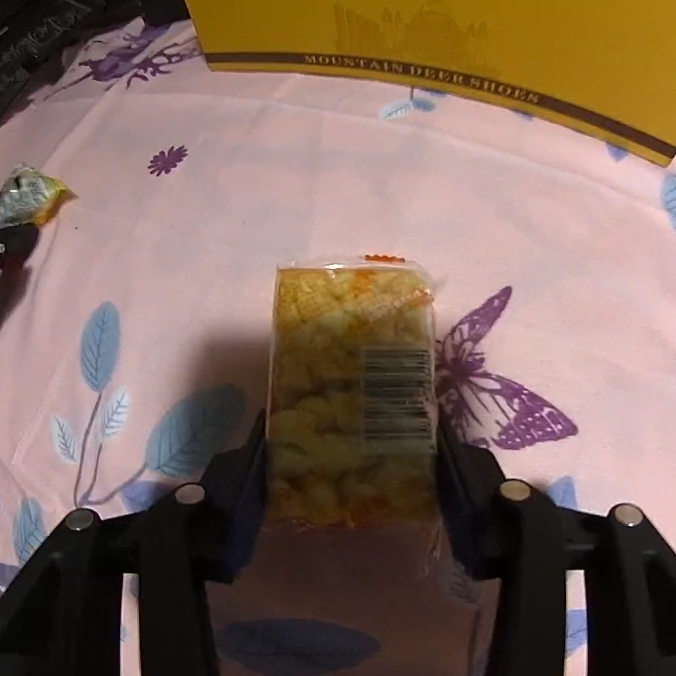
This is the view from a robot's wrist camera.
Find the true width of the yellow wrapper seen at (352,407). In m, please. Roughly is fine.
0.04 metres
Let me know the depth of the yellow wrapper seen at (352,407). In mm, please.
100 millimetres
